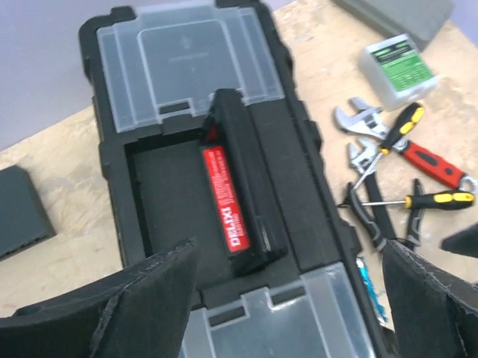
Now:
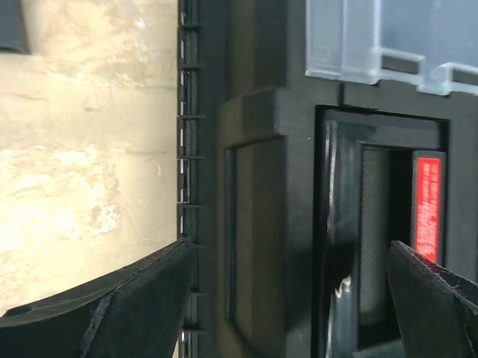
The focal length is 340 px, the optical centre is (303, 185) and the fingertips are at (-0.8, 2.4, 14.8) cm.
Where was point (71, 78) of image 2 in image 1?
[82, 236]
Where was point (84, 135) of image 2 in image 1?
[99, 267]
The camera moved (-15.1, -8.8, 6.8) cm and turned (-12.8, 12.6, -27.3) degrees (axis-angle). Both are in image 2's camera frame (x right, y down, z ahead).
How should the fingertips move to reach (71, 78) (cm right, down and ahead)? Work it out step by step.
Same point in image 1: (82, 236)
Lens distortion: small
With the camera's turn undone = (82, 236) rotated by (12.8, -12.6, 27.3) degrees = (-30, 12)
Parallax in x = -30 − 71 = -101 px
Pixels from centre = -30 − 303 = -333 px
Depth = (focal length × move right − pixels from centre × move ahead) ÷ parallax = (340 × (-15.1) − (-333) × 6.8) ÷ (-101) = (-5134 − (-2264.4)) ÷ (-101) = -2869.6 ÷ (-101) = 28.4 cm
Right of the camera ≈ -19.3 cm
Down from the camera ≈ -8.8 cm
From the fingertips = (right, down, depth) − fingertips = (-19.3, -8.8, 28.4) − (-0.8, 2.4, 14.8) = (-18.5, -11.2, 13.6) cm
Between the fingers? no
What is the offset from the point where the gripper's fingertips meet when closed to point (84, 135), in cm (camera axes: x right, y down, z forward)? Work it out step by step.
Same point in image 1: (99, 267)
Lens distortion: small
With the camera's turn undone = (99, 267) rotated by (12.8, -12.6, 27.3) degrees = (-19, 59)
Parallax in x = -19 − 84 = -103 px
Pixels from centre = -19 − 303 = -322 px
Depth = (focal length × move right − pixels from centre × move ahead) ÷ parallax = (340 × (-15.1) − (-322) × 6.8) ÷ (-103) = (-5134 − (-2189.6)) ÷ (-103) = -2944.4 ÷ (-103) = 28.6 cm
Right of the camera = (x − centre x) × depth ÷ focal length = (84 − 303) × 28.6 ÷ 340 = -18.4 cm
Down from the camera = (y − centre y) × depth ÷ focal length = (135 − 185) × 28.6 ÷ 340 = -4.2 cm
From the fingertips = (right, down, depth) − fingertips = (-18.4, -4.2, 28.6) − (-0.8, 2.4, 14.8) = (-17.6, -6.6, 13.8) cm
Between the fingers? no
